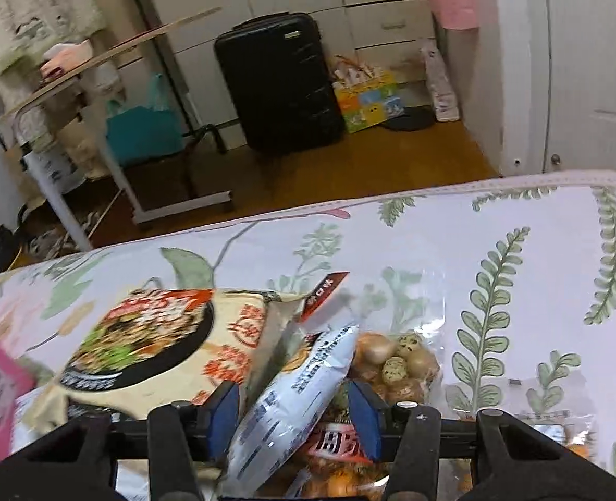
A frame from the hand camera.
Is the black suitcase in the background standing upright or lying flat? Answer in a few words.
Standing upright
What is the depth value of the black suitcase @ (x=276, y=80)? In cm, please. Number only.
129.2
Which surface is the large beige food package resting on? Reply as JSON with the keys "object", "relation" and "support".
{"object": "large beige food package", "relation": "on", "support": "leaf-print sheet"}
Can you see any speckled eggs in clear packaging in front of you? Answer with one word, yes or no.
Yes
